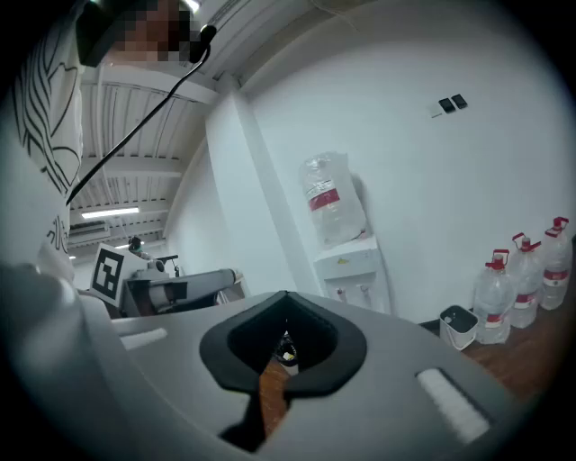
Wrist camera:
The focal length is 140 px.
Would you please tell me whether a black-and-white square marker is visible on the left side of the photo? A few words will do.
Yes, there is one
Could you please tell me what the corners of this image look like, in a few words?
Dark, with heavy vignetting
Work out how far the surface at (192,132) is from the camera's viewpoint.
Around 151.9 cm
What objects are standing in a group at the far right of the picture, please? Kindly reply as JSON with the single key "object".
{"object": "large clear plastic water bottles"}
